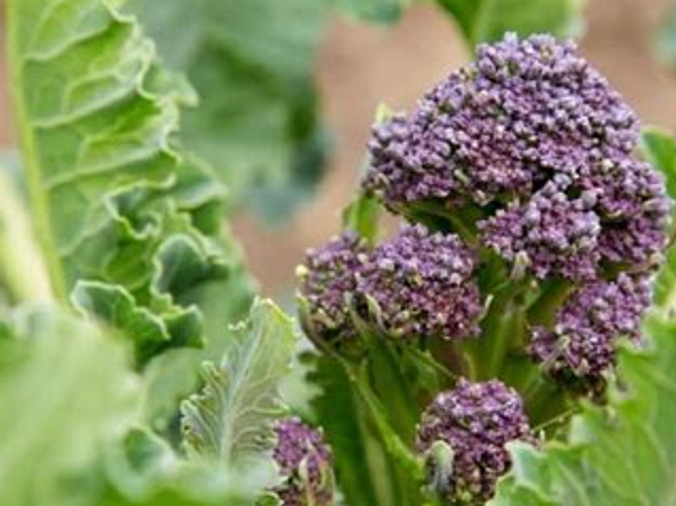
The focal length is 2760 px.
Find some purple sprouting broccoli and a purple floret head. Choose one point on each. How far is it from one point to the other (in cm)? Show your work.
Purple sprouting broccoli: at (528, 161), depth ≈ 61.0 cm
Purple floret head: at (471, 441), depth ≈ 59.5 cm
Offset across the image ≈ 6.3 cm
Depth offset = 61.0 - 59.5 = 1.5 cm
Total distance = √(offset across the image² + depth offset²) = √(6.3² + 1.5²) = 6.5 cm
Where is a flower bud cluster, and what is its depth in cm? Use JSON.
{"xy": [503, 233], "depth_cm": 60.5}
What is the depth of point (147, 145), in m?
0.675
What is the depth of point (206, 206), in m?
0.727
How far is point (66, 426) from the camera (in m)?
0.488
